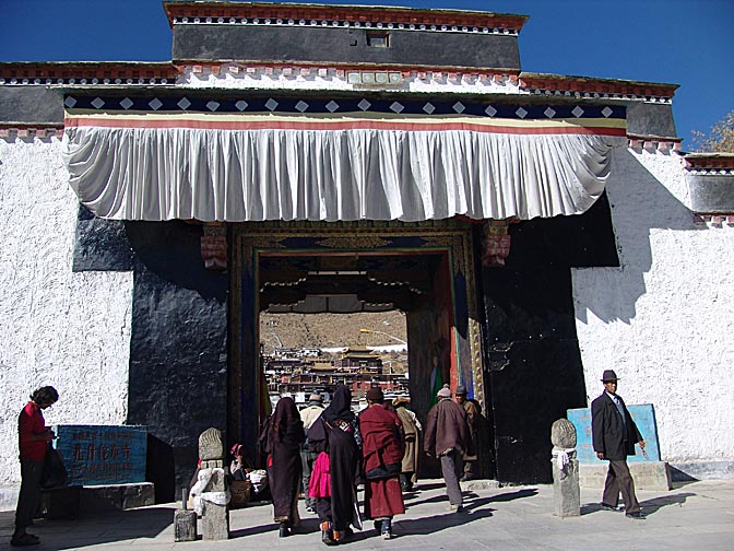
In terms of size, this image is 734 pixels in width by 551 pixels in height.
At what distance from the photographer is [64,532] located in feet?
20.5

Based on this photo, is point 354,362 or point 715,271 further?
point 354,362

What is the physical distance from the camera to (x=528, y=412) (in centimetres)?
862

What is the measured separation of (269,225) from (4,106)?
3875 millimetres

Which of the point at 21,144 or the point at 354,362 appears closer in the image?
the point at 21,144

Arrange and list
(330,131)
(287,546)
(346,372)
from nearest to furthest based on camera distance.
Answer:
(287,546), (330,131), (346,372)

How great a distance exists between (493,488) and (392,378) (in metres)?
25.8

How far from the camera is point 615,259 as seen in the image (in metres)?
9.33

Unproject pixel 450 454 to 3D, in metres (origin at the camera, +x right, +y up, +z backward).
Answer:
(0.88, -1.88, -7.08)

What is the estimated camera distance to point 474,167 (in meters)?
8.30

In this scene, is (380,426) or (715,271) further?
(715,271)

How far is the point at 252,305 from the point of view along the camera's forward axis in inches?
348

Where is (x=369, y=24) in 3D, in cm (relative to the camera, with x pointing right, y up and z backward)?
(4, 379, -1017)

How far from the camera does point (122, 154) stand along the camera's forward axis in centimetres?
785

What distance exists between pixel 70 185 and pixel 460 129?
4790mm

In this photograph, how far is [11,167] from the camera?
876cm

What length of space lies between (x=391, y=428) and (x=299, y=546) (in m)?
1.31

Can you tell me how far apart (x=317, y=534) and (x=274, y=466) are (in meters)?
0.71

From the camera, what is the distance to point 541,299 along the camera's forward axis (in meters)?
9.02

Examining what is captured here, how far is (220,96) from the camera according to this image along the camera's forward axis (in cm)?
809

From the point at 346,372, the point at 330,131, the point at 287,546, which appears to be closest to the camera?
the point at 287,546

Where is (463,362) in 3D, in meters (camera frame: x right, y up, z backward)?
(1.32, -1.18, -9.16)

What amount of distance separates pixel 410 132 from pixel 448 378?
12.2 ft
